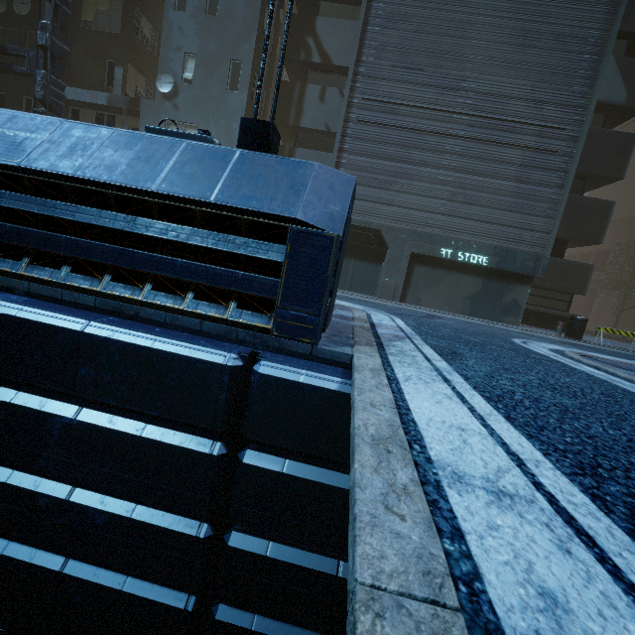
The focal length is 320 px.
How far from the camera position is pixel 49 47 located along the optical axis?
1330 centimetres

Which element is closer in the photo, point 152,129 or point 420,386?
point 420,386

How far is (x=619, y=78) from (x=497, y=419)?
2059cm

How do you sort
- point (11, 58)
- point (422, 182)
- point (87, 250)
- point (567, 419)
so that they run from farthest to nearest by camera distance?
point (11, 58) → point (422, 182) → point (87, 250) → point (567, 419)

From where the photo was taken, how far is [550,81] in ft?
39.3

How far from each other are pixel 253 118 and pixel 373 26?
439 inches

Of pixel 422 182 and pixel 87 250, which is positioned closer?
pixel 87 250

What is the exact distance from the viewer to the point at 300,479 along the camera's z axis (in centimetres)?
310

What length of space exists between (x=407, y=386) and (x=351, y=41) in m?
18.7

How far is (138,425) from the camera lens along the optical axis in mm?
3295

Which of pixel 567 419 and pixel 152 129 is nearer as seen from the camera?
pixel 567 419

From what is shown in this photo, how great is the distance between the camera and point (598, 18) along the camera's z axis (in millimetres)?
11547

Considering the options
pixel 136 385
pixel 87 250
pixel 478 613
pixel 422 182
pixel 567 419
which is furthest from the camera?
pixel 422 182

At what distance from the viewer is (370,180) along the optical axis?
13.2m

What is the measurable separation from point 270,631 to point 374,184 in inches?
532

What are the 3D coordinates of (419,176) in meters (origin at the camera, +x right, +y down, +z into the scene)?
(4.14, -5.75, 12.92)

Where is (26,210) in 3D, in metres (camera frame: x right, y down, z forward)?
(-3.48, -1.28, 3.80)

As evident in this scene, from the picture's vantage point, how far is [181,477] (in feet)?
10.6

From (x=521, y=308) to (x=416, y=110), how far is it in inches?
360

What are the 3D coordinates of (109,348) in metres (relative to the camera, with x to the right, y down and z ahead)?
(-2.06, 0.31, 3.14)

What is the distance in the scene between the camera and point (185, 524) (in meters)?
3.37

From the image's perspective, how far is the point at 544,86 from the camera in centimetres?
1202

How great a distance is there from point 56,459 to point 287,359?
8.89 feet
